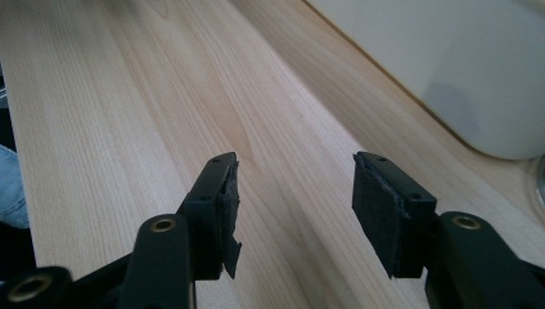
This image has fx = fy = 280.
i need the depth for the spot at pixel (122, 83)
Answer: Around 191 mm
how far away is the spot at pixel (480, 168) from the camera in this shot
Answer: Around 141 mm
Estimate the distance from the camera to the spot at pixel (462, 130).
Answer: Around 141 mm
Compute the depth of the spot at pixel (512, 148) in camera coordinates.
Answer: Around 127 mm
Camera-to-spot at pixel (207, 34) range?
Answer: Around 204 mm
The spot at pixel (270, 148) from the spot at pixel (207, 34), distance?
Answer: Around 107 mm
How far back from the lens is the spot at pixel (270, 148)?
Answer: Around 157 mm
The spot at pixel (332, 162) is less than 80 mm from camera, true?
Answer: No
